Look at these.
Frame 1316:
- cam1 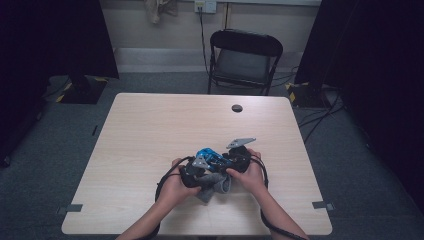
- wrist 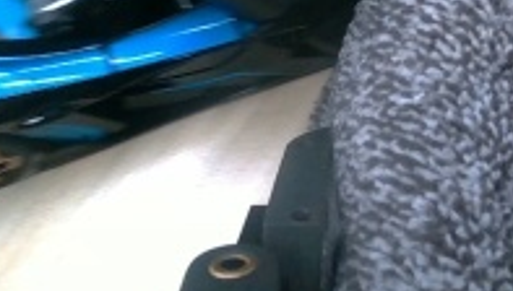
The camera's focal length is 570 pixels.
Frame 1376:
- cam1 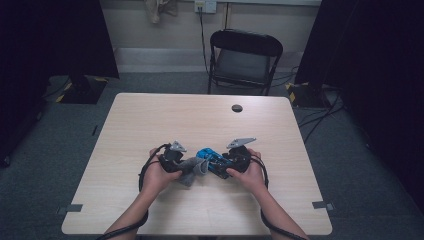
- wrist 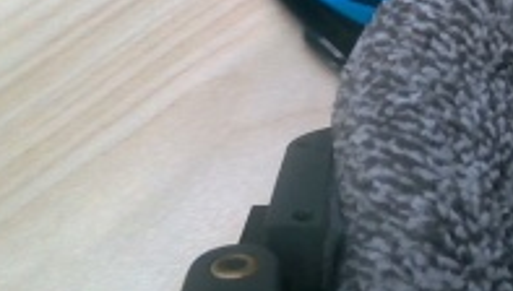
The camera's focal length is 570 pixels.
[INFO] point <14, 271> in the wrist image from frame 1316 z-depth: 11.9 cm
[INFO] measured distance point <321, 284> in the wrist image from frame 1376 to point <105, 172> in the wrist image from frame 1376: 7.2 cm
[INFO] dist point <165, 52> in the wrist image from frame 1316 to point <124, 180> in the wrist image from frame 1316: 3.1 cm
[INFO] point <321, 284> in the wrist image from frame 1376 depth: 6.9 cm
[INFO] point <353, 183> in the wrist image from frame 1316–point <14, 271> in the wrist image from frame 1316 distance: 7.7 cm
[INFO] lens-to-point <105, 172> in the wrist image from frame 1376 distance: 12.8 cm
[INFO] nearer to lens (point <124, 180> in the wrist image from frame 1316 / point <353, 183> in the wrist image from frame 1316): point <353, 183> in the wrist image from frame 1316
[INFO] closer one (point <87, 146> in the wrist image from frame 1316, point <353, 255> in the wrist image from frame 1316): point <353, 255> in the wrist image from frame 1316
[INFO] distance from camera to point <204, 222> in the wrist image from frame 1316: 12.1 cm
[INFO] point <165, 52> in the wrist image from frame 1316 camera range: 10.9 cm
